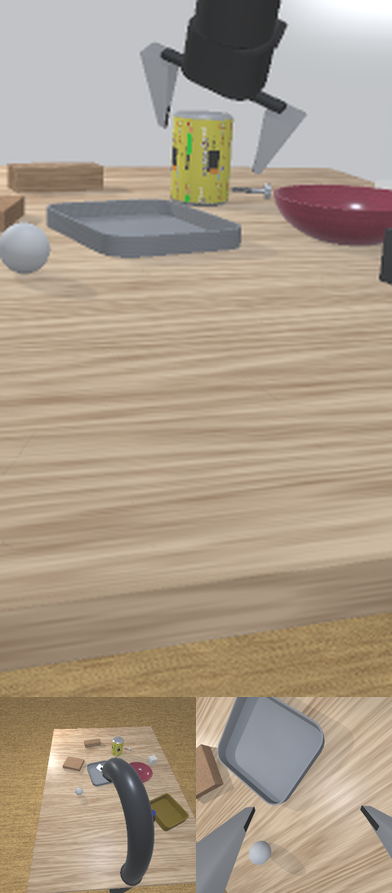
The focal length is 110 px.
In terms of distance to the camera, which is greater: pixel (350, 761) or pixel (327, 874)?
Pixel (327, 874)
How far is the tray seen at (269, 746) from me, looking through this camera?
8.4 inches
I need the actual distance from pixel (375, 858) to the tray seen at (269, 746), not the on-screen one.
10.2 inches
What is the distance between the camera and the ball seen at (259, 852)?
8.2 inches
